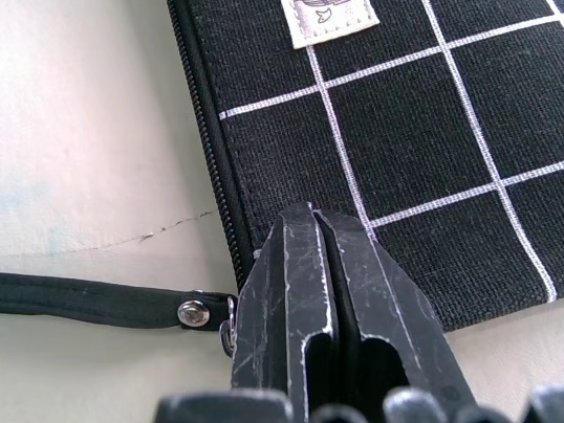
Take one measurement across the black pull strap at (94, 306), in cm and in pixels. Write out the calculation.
True size ≈ 1.1 cm
Endpoints: (93, 323), (97, 282)
Size in the image = sqrt((97 - 93)^2 + (323 - 282)^2) = 41 px
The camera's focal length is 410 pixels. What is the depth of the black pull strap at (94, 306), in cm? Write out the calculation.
Depth = focal length * true size / size in the image = 410 * 1.1 / 41 = 11.0 cm
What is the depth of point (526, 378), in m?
0.110
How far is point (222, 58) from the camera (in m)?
0.122
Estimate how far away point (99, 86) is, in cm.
14.1
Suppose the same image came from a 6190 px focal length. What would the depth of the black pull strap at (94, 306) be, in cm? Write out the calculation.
Depth = focal length * true size / size in the image = 6190 * 1.1 / 41 = 166.1 cm
